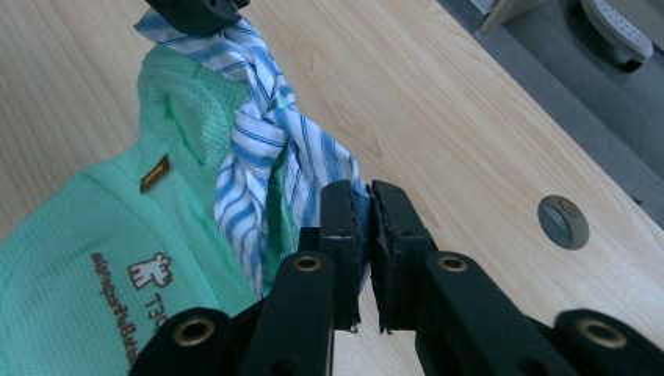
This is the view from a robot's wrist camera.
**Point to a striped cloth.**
(267, 157)

